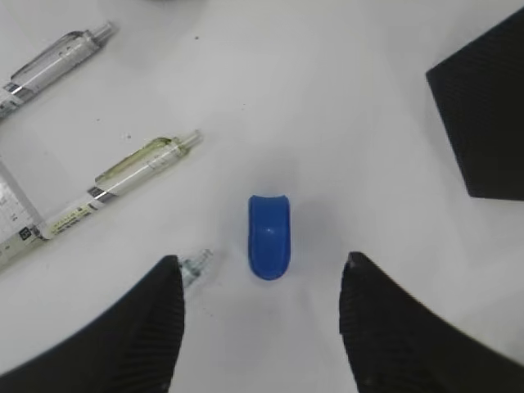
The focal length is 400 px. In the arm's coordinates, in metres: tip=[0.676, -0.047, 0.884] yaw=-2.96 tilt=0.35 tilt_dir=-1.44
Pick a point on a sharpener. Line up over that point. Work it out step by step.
Sharpener: pixel (270, 233)
Where the gripper would land: (255, 226)
Offset right in the image ≈ 0.008 m
Offset up in the image ≈ -0.003 m
Image right, in the arm's axes = (cos(yaw), sin(yaw)) = (cos(-2.96), sin(-2.96)) = (-0.984, -0.181)
Image up, in the arm's axes = (-sin(yaw), cos(yaw)) = (0.181, -0.984)
Move = offset right × image right + offset up × image up = 0.008 × (-0.984, -0.181) + (-0.003) × (0.181, -0.984) = (-0.008, 0.002) m
New position = tip + move = (0.676, -0.047) + (-0.008, 0.002) = (0.668, -0.045) m
Length of the move = √((-0.008)² + 0.002²) = 0.008 m
Lined up to begin with (within 0.02 m)? 0.008 < 0.02, so yes
